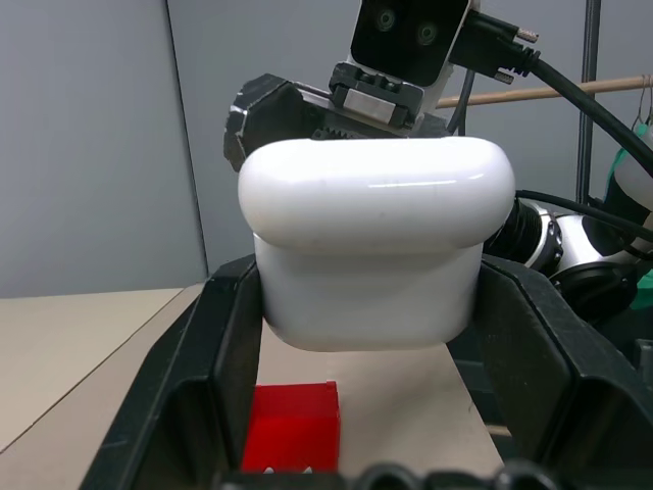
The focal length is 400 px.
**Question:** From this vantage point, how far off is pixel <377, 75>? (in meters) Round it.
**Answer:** 0.14

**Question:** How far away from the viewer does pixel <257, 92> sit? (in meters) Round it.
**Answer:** 0.12

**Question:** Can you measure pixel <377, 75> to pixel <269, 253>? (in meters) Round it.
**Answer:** 0.09

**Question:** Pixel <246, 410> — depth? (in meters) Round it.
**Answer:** 0.08

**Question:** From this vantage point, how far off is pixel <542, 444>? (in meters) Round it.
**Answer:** 0.07

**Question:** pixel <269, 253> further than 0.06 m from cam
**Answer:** yes

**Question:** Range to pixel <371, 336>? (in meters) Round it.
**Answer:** 0.09

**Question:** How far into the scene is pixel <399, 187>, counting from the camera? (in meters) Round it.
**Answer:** 0.07

